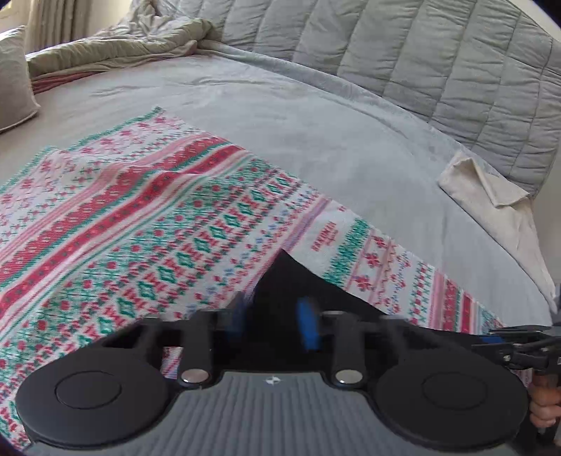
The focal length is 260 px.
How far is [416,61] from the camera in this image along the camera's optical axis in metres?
0.492

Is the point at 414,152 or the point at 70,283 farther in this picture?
the point at 414,152

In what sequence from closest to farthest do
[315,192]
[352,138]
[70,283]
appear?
[70,283], [315,192], [352,138]

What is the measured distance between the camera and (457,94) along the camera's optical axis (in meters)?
0.478

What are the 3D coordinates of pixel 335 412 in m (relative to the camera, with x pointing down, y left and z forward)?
(0.038, -0.014, 0.047)

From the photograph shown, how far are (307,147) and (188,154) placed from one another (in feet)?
0.517

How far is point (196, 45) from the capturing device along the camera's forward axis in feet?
2.128

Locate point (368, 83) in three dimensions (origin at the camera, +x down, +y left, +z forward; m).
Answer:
(-0.423, -0.263, 0.586)

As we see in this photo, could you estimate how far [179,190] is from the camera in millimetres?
191

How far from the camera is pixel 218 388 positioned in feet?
0.182

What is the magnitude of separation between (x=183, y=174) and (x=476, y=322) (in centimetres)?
29.5

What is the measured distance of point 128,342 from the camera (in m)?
0.077

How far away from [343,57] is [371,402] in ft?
2.545

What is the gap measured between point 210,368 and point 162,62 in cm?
73.7

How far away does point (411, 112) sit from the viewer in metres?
0.570

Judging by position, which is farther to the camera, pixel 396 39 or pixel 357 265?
pixel 396 39

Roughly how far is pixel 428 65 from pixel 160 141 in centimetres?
68.1

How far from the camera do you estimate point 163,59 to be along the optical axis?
57.4 centimetres

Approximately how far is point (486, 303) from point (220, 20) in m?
1.012

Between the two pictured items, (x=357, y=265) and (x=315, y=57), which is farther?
(x=315, y=57)

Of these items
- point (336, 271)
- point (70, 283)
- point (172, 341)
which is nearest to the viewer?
point (172, 341)

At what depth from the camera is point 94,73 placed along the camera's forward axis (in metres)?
0.405

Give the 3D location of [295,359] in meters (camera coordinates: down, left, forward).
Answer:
(0.061, -0.012, 0.123)
